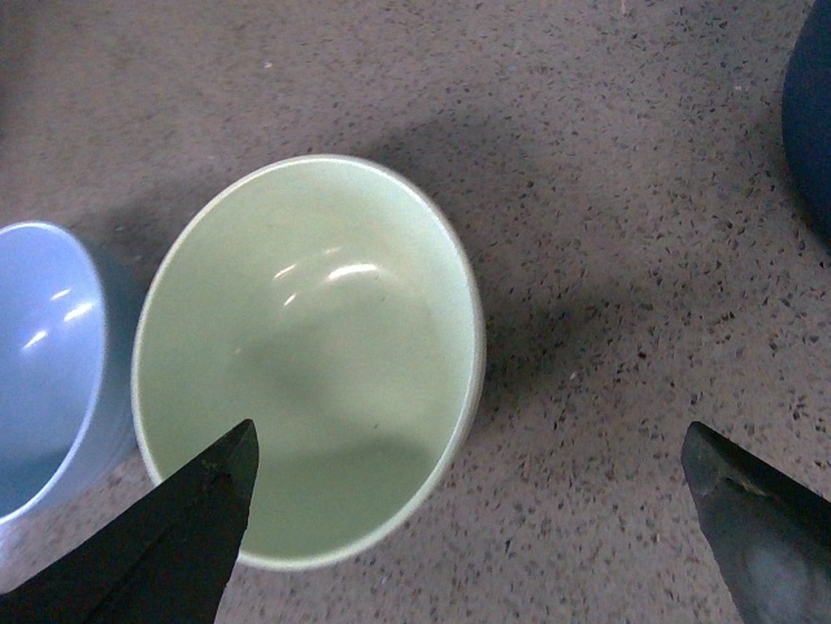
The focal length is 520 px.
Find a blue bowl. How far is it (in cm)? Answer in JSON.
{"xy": [70, 304], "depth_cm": 27.8}
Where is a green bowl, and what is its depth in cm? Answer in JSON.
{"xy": [313, 311], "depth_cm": 22.7}
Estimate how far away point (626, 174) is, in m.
0.19
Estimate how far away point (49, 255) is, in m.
0.25
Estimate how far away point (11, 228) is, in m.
0.24
